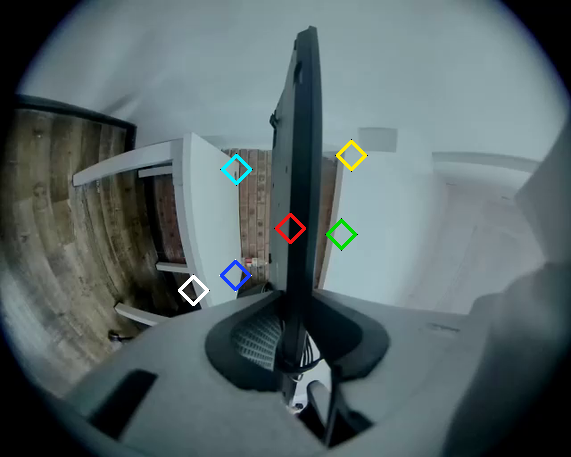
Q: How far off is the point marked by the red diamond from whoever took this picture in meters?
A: 0.086
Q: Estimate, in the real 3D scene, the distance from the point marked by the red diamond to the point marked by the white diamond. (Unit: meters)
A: 1.421
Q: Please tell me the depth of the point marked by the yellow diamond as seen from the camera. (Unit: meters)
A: 0.821
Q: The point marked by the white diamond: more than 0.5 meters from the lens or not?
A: Yep
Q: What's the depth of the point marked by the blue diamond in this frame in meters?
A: 0.835
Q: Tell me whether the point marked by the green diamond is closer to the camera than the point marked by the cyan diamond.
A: Nope
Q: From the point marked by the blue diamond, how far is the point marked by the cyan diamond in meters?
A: 0.703
